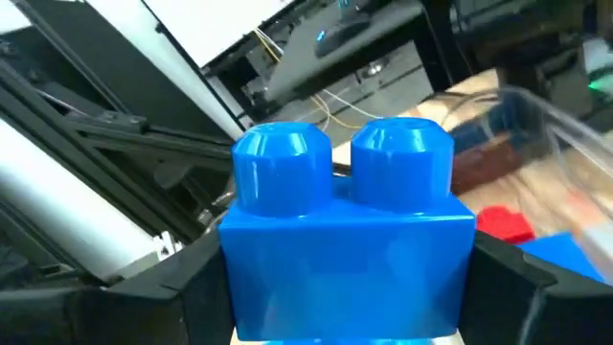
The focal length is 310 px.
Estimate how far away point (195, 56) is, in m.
2.703
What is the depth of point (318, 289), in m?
0.080
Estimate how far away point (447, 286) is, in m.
0.080
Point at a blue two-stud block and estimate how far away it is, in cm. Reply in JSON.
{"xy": [346, 230], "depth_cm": 7.5}
